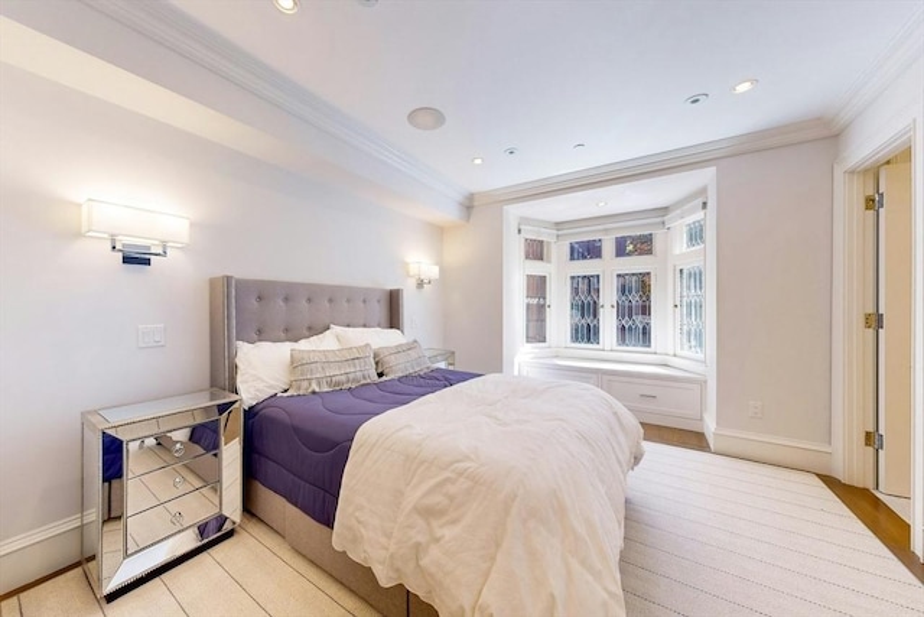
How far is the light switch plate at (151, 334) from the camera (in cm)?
200.6
